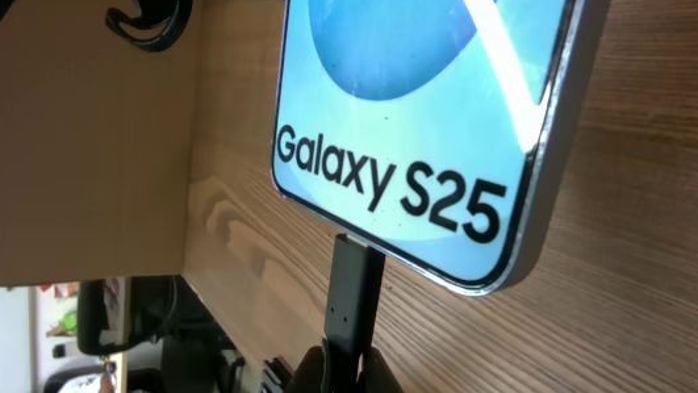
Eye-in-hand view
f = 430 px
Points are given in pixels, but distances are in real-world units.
Can you measure the spot at (x=36, y=381) to the spot at (x=383, y=26)? Roughly 3.221 metres.
Please report the distance between the lens and the spot at (x=36, y=381). Roughly 2.451 metres.
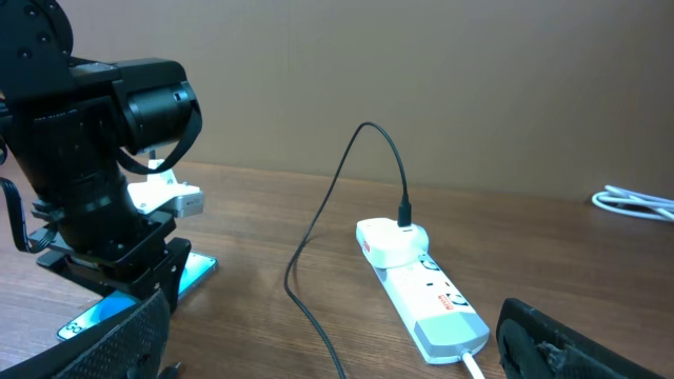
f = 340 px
Can you measure the spot at (x=318, y=145) to the spot at (x=300, y=243)? Roughly 0.244 metres.
Please report the distance between the lens and the spot at (x=231, y=175). Roughly 0.644 metres.
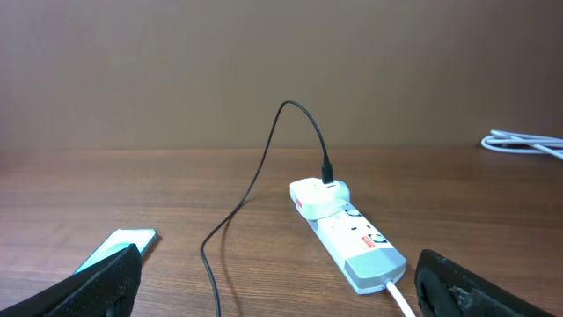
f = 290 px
Can you measure the spot at (x=551, y=92) to the spot at (x=514, y=129)? Roughly 0.084 metres.
Please report the distance between the lens and the spot at (x=332, y=223). Roughly 0.353 metres.
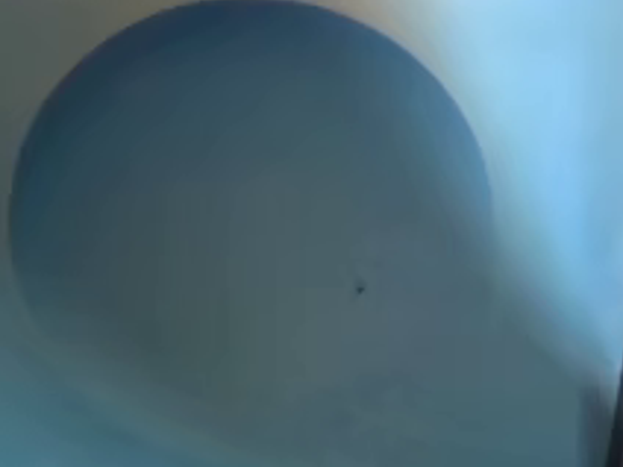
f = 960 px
Can you measure the spot at (x=492, y=380) to the spot at (x=166, y=74)? Roughly 0.040 metres.
Please report the distance between the lens and the spot at (x=166, y=74). Roughly 0.076 metres.
